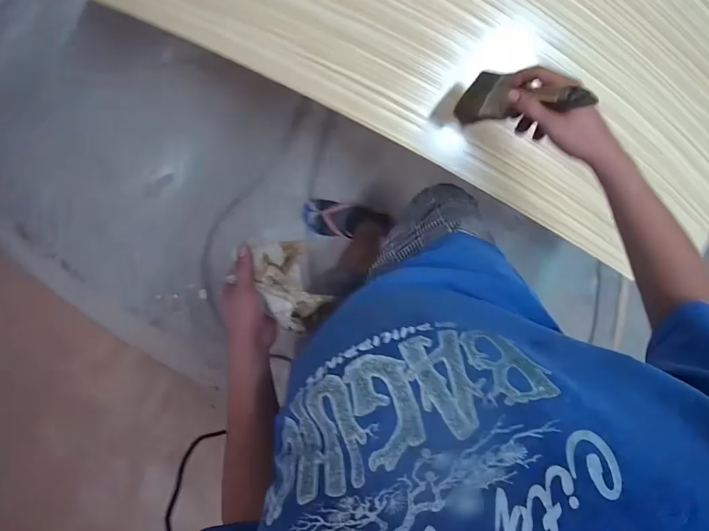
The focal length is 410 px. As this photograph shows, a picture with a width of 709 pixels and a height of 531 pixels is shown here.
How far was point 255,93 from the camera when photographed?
134.0cm

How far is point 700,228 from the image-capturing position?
626 mm

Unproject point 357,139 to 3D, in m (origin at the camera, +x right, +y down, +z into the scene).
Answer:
(0.000, -0.408, 1.299)

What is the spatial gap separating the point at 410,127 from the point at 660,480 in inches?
22.50

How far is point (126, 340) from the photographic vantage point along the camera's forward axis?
143.9 centimetres

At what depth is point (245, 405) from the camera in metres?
0.450

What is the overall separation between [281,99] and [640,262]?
4.159 feet

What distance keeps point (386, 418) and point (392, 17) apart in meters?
0.568

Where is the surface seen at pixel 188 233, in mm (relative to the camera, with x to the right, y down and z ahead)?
(-609, -106, 1408)

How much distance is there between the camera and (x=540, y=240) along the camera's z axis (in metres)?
1.379

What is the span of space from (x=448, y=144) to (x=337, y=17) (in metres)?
0.271

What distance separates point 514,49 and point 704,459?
2.036 feet

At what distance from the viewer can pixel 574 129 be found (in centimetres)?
36.1

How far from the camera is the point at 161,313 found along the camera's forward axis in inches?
55.73

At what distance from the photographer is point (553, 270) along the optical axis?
4.640ft

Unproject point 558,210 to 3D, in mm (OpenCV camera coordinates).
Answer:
(338, -92, 626)

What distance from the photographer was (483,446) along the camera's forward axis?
0.660 feet

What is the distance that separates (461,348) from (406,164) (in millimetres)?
1078
